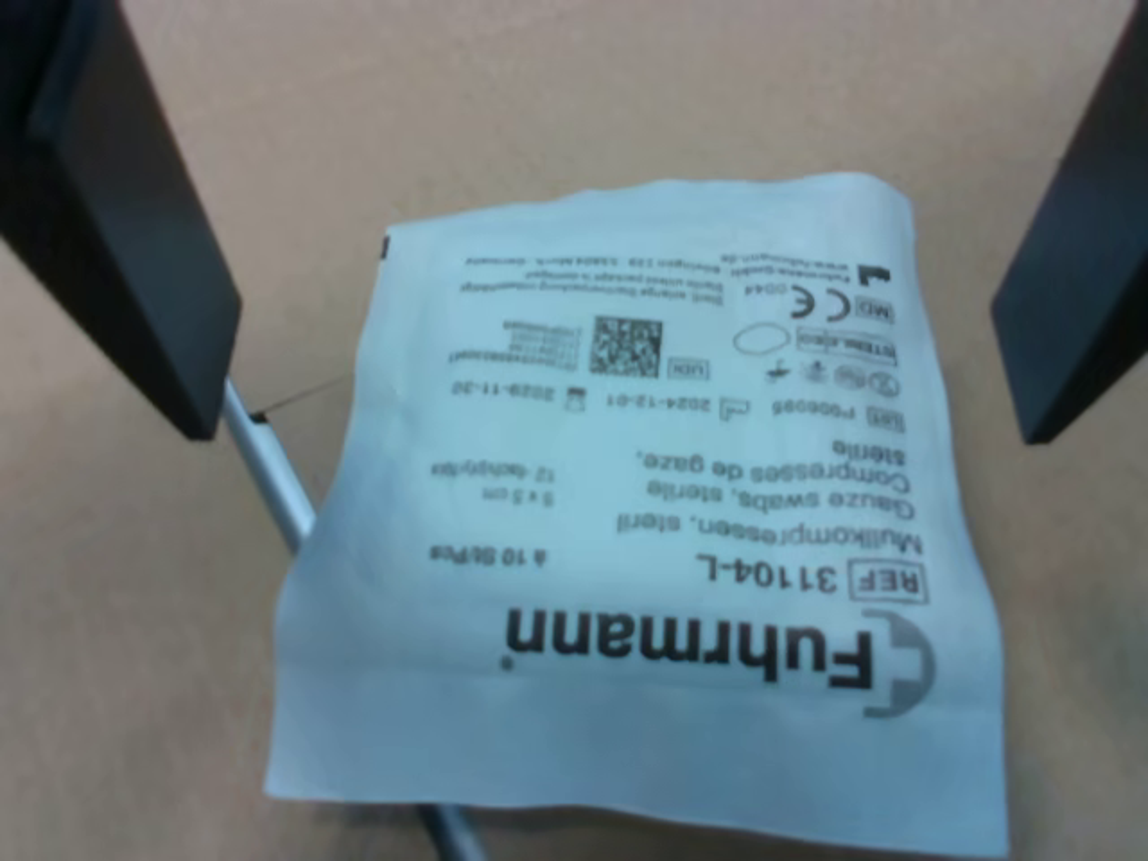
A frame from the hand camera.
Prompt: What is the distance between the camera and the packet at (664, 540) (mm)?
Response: ~114 mm.

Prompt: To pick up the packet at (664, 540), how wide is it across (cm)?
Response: ~6.8 cm.

